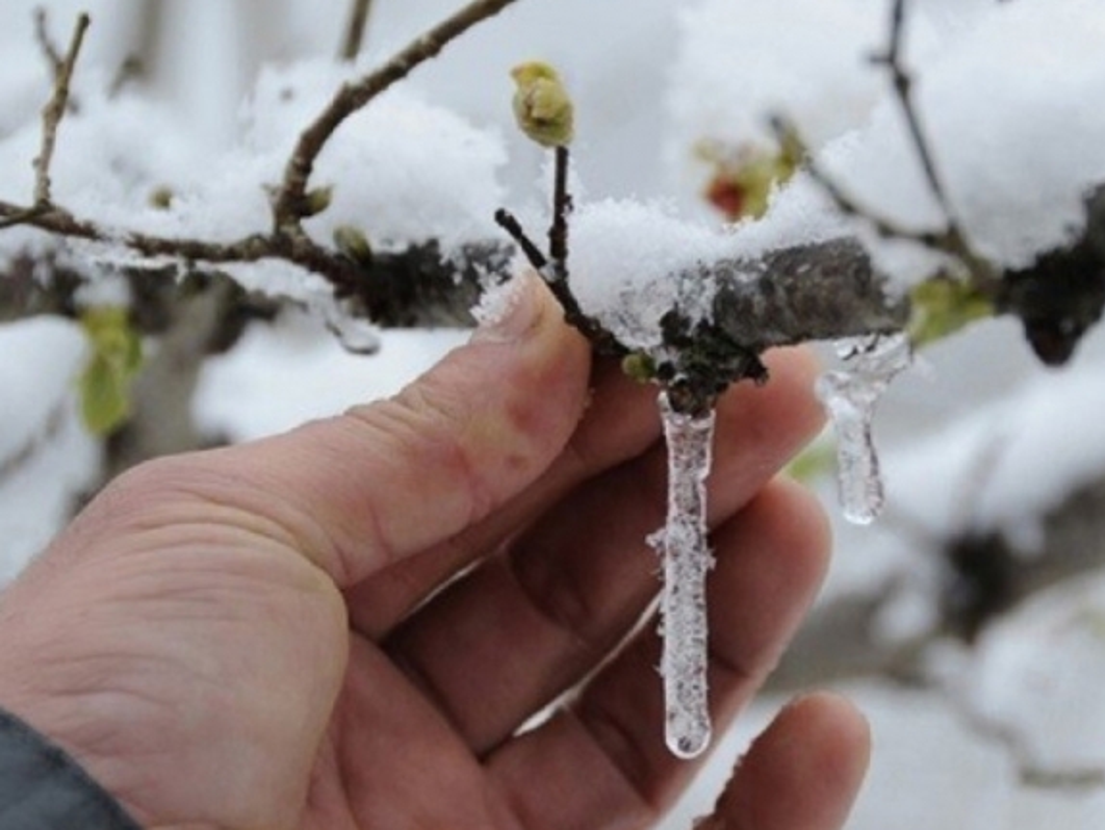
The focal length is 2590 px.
How far away from the viewer does the green bud seen at (108, 368) sit, in meters? Round it.
Roughly 0.58 metres.

Could you tell me how far apart the ice crystal seen at (686, 582) and the swollen bud seen at (543, 104) really are, in meters? Round it.
That's roughly 0.11 metres.

distance the green bud seen at (108, 368) and the spot at (158, 513)
Give it in meters. Round it.
approx 0.09 metres

Which has the larger depth value, the spot at (1098, 49) or the ice crystal seen at (686, 582)?
The ice crystal seen at (686, 582), by depth.

